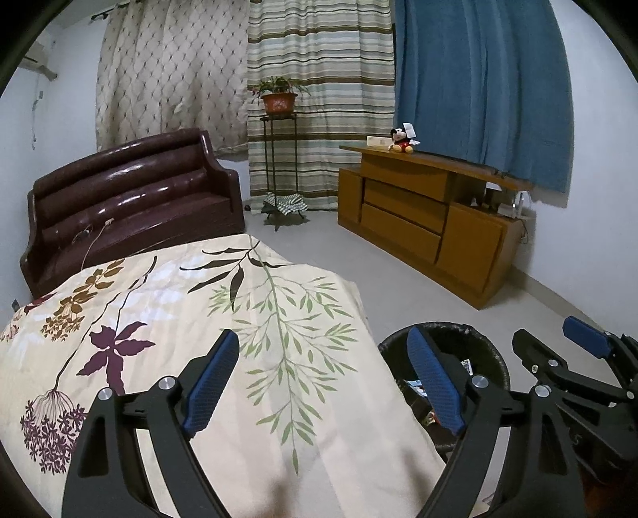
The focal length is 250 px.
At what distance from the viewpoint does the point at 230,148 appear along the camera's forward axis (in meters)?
2.11

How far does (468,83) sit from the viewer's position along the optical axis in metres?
1.10

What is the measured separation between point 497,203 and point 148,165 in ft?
8.50

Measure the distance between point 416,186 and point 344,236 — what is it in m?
0.79

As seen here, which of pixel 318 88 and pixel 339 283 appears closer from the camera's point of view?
pixel 339 283

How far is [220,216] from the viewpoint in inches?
69.15

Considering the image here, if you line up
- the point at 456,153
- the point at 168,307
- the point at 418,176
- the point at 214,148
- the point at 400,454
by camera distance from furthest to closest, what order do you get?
the point at 214,148
the point at 456,153
the point at 418,176
the point at 168,307
the point at 400,454

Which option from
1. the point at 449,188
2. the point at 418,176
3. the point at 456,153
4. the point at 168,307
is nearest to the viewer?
the point at 168,307

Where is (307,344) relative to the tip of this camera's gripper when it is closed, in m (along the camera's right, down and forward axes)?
(-0.016, 0.047, 0.123)

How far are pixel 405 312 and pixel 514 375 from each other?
64.7cm

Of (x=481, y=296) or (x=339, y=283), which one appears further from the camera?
(x=481, y=296)

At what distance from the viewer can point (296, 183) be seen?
213.5 cm

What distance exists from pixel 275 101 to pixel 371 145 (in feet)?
2.71

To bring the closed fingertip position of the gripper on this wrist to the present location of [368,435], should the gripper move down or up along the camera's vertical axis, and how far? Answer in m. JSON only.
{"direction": "down", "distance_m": 0.103}

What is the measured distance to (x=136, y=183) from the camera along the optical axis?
155.7cm

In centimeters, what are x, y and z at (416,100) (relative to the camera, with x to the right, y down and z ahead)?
(73.4, -130.9, 147.6)

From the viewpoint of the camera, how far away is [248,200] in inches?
94.78

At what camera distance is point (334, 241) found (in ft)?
6.04

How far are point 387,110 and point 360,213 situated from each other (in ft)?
3.39

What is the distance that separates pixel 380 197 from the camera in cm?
155.6

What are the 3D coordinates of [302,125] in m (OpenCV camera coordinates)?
(-0.182, -1.306, 1.965)

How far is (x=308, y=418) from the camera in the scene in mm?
181

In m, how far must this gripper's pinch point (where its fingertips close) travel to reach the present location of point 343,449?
0.11

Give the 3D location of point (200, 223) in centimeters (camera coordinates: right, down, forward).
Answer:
(-90.7, -33.2, 163.6)

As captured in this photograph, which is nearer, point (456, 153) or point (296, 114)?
point (456, 153)

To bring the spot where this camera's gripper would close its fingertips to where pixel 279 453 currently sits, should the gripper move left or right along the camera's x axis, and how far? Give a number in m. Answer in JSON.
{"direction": "left", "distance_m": 0.034}

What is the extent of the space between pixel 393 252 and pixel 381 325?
0.67m
